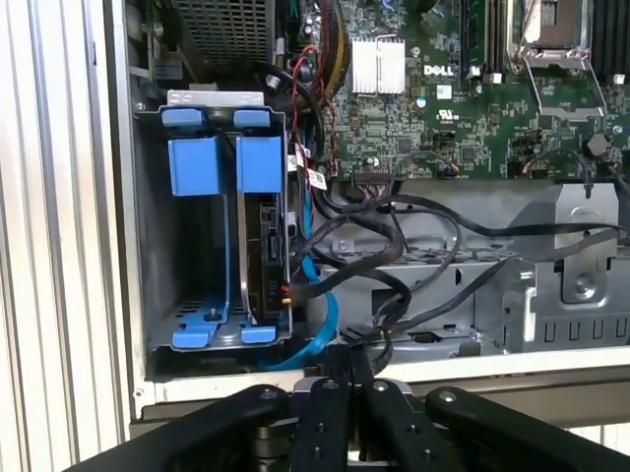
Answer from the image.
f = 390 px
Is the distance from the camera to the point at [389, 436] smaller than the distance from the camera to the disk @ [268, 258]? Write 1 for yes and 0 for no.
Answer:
1
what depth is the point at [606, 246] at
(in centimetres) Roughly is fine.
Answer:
28 centimetres.
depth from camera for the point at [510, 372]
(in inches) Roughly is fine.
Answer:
8 inches.
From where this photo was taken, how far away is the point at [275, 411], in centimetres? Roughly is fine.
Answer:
10 centimetres.
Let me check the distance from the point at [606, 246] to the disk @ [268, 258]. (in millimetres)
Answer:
247 millimetres.
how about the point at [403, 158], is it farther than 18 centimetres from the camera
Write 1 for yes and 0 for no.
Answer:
1
